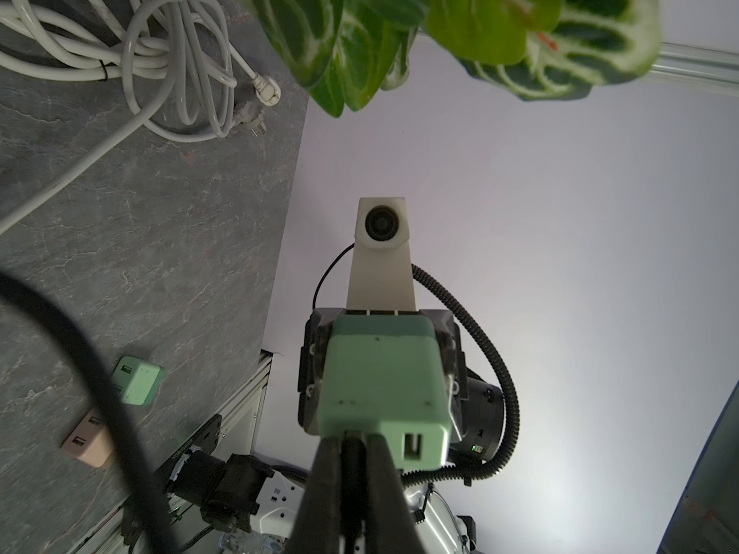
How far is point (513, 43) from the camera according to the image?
9.1 centimetres

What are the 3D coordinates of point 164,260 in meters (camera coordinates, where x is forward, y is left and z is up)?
(0.338, 0.231, 0.017)

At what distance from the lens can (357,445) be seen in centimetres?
8.7

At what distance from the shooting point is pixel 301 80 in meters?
0.087

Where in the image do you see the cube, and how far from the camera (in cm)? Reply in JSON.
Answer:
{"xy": [381, 386], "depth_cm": 9.9}

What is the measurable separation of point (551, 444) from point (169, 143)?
0.871m

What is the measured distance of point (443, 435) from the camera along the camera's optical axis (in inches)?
3.60

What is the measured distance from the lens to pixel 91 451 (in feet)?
0.900

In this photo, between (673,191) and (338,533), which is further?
(673,191)

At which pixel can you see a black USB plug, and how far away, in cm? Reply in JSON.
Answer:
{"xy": [351, 451], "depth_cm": 8.5}

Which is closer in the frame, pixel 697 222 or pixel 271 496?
pixel 271 496

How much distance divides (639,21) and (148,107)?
282 millimetres

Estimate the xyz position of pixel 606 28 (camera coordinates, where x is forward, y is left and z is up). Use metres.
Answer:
(0.078, -0.055, 0.054)

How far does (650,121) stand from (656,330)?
14.35 inches

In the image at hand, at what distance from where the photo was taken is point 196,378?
468 millimetres

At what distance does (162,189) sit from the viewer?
30.9 cm

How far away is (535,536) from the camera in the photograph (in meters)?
0.782

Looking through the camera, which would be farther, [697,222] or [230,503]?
[697,222]

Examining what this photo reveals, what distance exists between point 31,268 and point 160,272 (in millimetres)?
126
